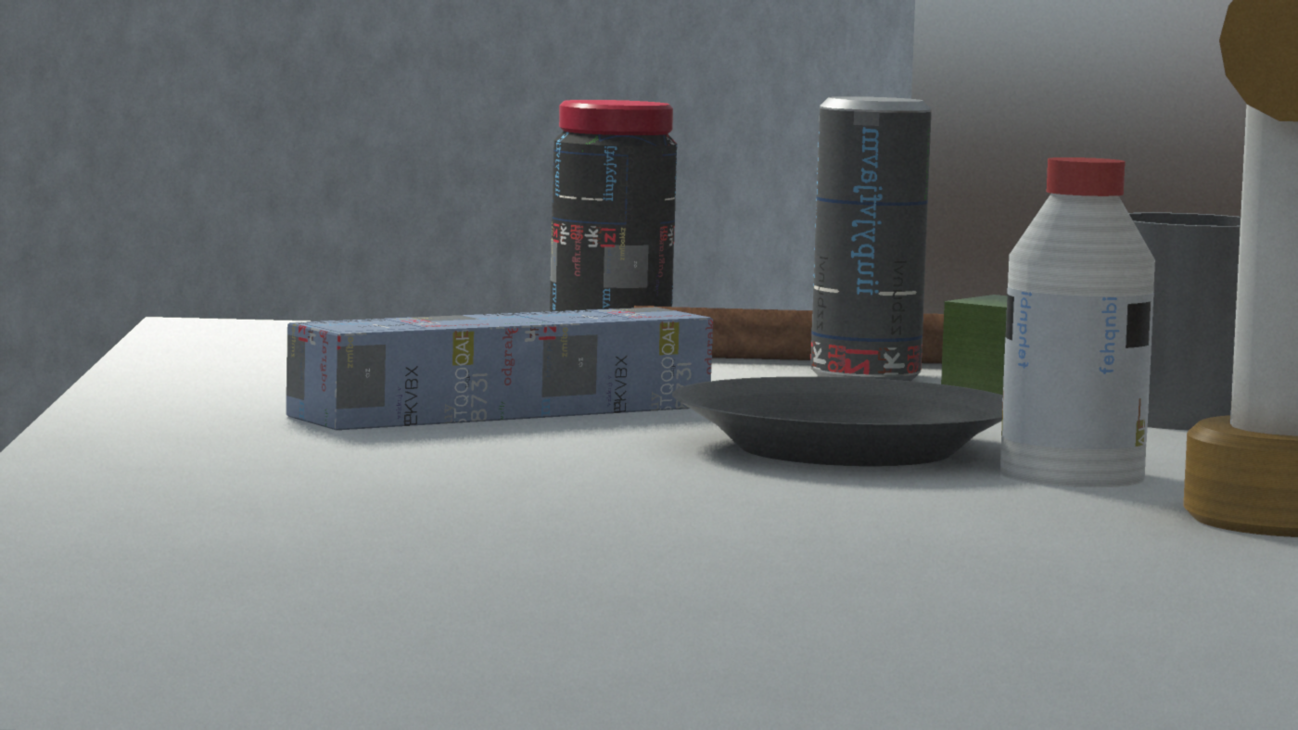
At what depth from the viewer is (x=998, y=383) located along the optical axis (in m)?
1.525

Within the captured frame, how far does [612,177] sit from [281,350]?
18.7 cm

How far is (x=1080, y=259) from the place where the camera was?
128.8 centimetres

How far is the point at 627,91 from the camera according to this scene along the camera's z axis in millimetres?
6040

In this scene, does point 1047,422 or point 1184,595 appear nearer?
point 1184,595

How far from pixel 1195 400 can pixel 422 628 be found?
0.562 m

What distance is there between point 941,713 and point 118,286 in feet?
13.783

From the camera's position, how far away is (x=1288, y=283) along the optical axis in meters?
1.200

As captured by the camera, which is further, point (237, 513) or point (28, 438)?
point (28, 438)

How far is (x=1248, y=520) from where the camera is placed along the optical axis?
3.934 feet

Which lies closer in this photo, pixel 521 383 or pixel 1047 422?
pixel 1047 422

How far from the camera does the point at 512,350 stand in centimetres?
143.2

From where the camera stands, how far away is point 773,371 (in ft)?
5.334

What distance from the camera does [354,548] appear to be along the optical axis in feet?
3.682

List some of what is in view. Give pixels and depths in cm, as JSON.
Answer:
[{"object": "plate", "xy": [845, 408], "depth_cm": 142.7}, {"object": "can", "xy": [871, 237], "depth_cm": 157.8}]

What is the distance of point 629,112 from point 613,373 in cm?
25.7

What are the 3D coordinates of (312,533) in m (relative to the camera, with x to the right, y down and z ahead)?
(-0.115, 0.058, 1.150)

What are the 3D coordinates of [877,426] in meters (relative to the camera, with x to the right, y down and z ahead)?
(0.089, 0.024, 1.306)
